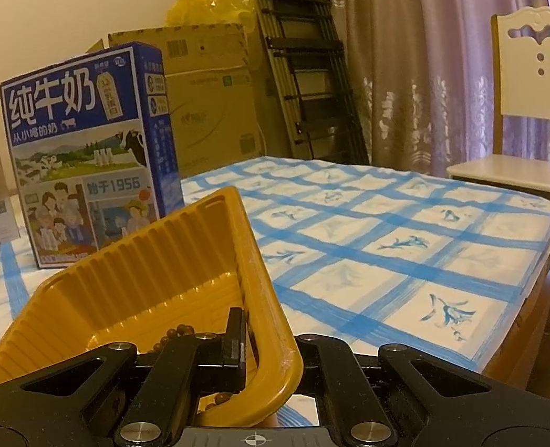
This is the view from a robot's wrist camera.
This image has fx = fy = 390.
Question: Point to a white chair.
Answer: (x=529, y=134)

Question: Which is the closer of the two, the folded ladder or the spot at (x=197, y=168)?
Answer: the spot at (x=197, y=168)

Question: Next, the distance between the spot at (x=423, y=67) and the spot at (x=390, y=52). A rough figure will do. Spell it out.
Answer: one hundred sixty-six millimetres

